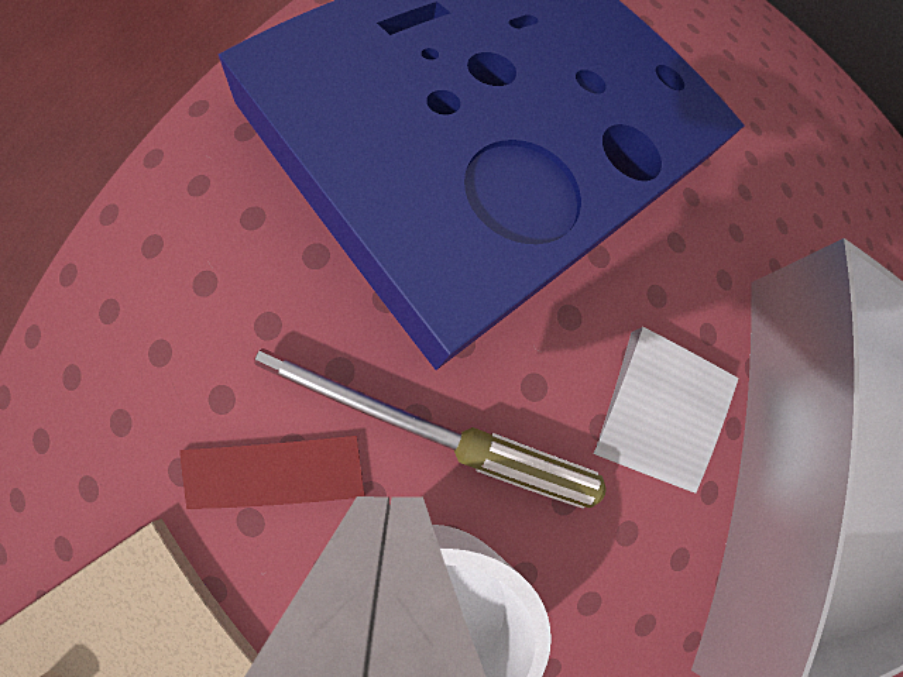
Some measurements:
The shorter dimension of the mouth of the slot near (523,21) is 7mm.
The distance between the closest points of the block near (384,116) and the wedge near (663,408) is 37mm.
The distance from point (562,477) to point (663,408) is 56mm.
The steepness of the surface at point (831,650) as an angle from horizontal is 90 degrees.
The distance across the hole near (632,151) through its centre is 28mm.
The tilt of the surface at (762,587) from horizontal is 90 degrees.
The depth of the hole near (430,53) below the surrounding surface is 6mm.
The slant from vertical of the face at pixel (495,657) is 1 degree.
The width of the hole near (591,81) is 14mm.
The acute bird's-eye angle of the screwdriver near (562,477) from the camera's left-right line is 21 degrees.
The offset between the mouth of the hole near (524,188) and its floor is 4mm.
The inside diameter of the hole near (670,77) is 17mm.
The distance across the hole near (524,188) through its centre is 42mm.
